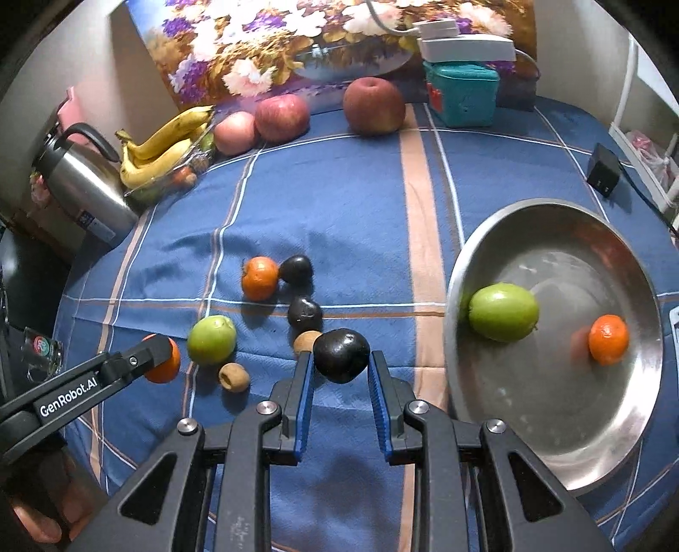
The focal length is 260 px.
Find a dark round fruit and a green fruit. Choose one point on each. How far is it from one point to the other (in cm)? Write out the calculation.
Dark round fruit: at (340, 355), depth ≈ 11.6 cm
Green fruit: at (503, 312), depth ≈ 14.3 cm
Offset across the image ≈ 10.6 cm
Depth offset = 14.3 − 11.6 = 2.7 cm
Total distance = √(offset across the image² + depth offset²) = √(10.6² + 2.7²) = 10.9 cm
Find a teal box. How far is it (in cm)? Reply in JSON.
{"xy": [463, 94], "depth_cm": 21.3}
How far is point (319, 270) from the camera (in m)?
0.22
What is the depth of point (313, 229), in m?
0.24
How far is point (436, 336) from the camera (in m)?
0.18
